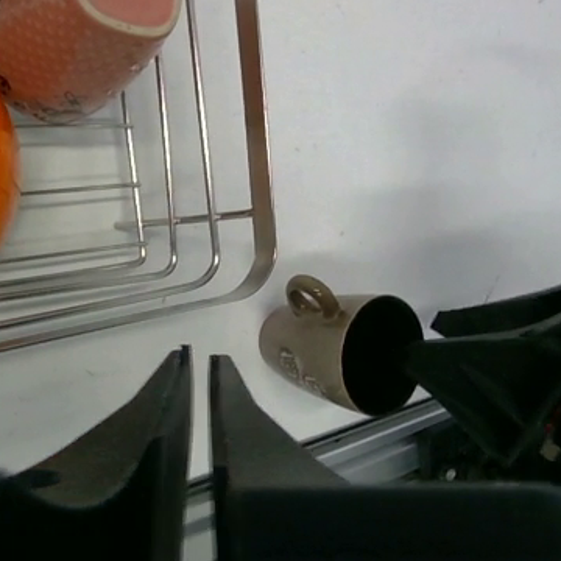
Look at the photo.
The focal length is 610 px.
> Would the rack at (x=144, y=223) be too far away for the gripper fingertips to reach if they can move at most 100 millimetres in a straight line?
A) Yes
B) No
A
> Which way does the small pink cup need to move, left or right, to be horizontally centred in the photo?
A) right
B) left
A
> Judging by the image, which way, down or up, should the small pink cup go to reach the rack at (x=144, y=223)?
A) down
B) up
A
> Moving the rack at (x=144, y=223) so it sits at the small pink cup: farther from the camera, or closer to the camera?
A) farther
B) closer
B
